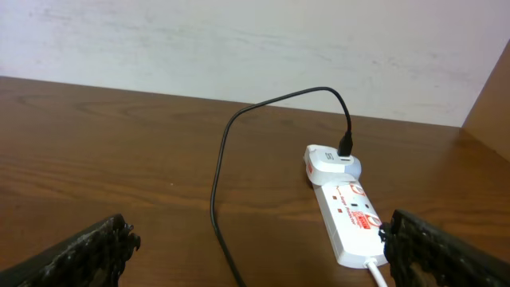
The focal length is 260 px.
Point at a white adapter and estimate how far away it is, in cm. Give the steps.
Position in the image: (333, 171)
Edges: (326, 146), (367, 267)
Apparent size = √((367 − 326)² + (267 − 146)²) = 128 px
Actual size ≈ 15.7 cm
Distance from the camera = focal length × actual size / apparent size = 260 × 15.7 / 128 = 31.9 cm
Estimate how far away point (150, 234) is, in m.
0.275
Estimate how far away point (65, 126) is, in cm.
44.0
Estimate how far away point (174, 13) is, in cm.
51.8
